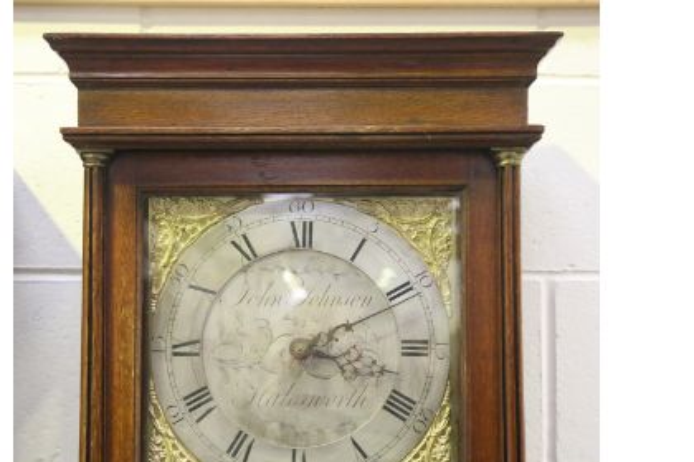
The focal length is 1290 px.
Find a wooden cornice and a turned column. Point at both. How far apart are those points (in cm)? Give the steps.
Wooden cornice: pixel (298, 61), depth ≈ 125.8 cm
Turned column: pixel (513, 353), depth ≈ 125.3 cm
Difference in the image plane ≈ 35.3 cm
Depth difference = 125.8 − 125.3 = 0.5 cm
Distance = √(difference in the image plane² + depth difference²) = √(35.3² + 0.5²) = 35.3 cm
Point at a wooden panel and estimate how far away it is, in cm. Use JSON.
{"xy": [304, 108], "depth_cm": 126.7}
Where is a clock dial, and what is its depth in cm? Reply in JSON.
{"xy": [299, 347], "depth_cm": 127.6}
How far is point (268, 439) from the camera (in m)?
1.27
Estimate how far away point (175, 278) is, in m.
1.28
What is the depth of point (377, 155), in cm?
127.1
